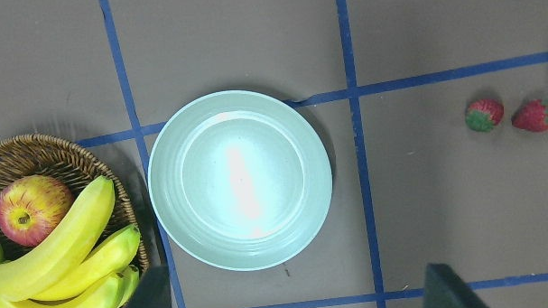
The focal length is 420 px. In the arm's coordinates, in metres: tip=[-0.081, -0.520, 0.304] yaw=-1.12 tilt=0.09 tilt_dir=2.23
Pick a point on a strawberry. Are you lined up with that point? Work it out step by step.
Strawberry: at (485, 113)
Where the gripper would land: (307, 146)
Gap right in the image ≈ 0.166 m
Gap up in the image ≈ 0.033 m
Image right, in the arm's axes = (cos(yaw), sin(yaw)) = (cos(-1.12), sin(-1.12)) = (0.436, -0.900)
Image up, in the arm's axes = (-sin(yaw), cos(yaw)) = (0.900, 0.436)
Move = gap right × image right + gap up × image up = 0.166 × (0.436, -0.900) + 0.033 × (0.900, 0.436) = (0.102, -0.135) m
Goal = tip + move = (-0.081, -0.520) + (0.102, -0.135) = (0.021, -0.655) m
Distance to move = √(0.102² + (-0.135)²) = 0.169 m
Lined up (within 0.02 m)? 0.169 ≥ 0.02, so no
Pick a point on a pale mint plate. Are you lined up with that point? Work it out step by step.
Pale mint plate: at (239, 171)
Where the gripper would land: (307, 146)
Gap right in the image ≈ -0.074 m
Gap up in the image ≈ -0.030 m
Image right, in the arm's axes = (cos(yaw), sin(yaw)) = (cos(-1.12), sin(-1.12)) = (0.436, -0.900)
Image up, in the arm's axes = (-sin(yaw), cos(yaw)) = (0.900, 0.436)
Move = gap right × image right + gap up × image up = -0.074 × (0.436, -0.900) + (-0.030) × (0.900, 0.436) = (-0.059, 0.054) m
Goal = tip + move = (-0.081, -0.520) + (-0.059, 0.054) = (-0.140, -0.466) m
Distance to move = √((-0.059)² + 0.054²) = 0.080 m
Lined up (within 0.02 m)? 0.080 ≥ 0.02, so no
